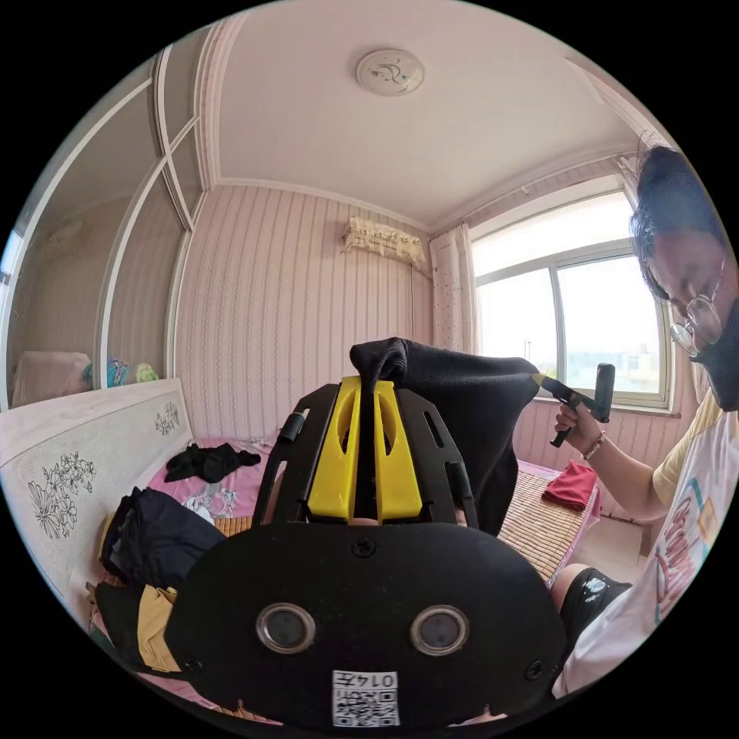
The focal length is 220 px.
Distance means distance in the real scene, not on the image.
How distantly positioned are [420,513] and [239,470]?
4.967 feet

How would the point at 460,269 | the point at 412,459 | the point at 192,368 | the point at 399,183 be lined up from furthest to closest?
the point at 460,269 → the point at 399,183 → the point at 192,368 → the point at 412,459

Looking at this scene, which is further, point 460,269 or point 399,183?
point 460,269

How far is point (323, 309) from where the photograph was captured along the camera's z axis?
1972mm

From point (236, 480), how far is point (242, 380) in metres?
0.898

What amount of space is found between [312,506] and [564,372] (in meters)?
2.271

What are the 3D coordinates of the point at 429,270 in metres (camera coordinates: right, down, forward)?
(0.754, -1.382, 2.566)

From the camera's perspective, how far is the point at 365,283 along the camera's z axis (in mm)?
2163

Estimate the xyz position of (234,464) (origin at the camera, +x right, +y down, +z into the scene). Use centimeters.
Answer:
(-91.3, 58.0, 119.7)

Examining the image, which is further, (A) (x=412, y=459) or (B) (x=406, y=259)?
(B) (x=406, y=259)

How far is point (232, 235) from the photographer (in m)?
1.476

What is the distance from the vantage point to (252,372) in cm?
170.3

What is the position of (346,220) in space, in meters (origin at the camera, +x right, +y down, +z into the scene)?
(-0.283, -1.703, 1.993)

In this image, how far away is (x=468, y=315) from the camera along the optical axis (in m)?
2.180

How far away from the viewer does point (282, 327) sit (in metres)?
1.796

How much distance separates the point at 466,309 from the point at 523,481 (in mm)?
1796

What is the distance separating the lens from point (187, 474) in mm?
947

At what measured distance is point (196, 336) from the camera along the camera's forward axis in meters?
1.436

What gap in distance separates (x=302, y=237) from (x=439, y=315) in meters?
1.793

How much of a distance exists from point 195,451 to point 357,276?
6.965 feet

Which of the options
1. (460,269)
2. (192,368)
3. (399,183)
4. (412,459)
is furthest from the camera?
(460,269)

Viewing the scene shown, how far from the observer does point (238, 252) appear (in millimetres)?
1529
